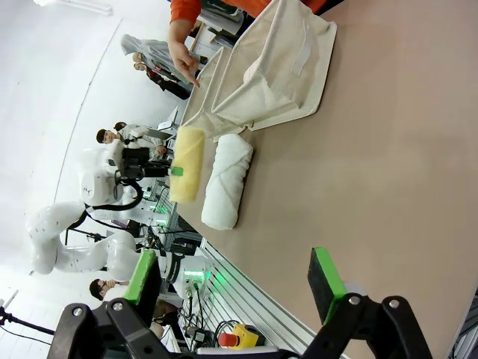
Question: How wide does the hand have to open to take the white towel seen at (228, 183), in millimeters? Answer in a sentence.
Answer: The white towel seen at (228, 183) has a width of 80 mm.

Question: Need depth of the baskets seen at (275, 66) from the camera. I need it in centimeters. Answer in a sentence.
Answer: Relative to the camera, the baskets seen at (275, 66) sits at a depth of 41.0 cm.

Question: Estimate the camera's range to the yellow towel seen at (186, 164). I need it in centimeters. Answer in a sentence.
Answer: Looking through the camera, the yellow towel seen at (186, 164) is about 72.8 cm away.

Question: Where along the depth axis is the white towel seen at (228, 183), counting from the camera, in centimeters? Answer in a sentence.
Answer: Seen from the camera, the white towel seen at (228, 183) lies at a depth of 59.2 cm.

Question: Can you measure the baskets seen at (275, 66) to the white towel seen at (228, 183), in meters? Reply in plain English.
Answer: Straight-line distance, the baskets seen at (275, 66) to the white towel seen at (228, 183): 0.275 m.

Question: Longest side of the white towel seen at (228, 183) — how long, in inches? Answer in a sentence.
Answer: The length of the white towel seen at (228, 183) is about 8.5 in.

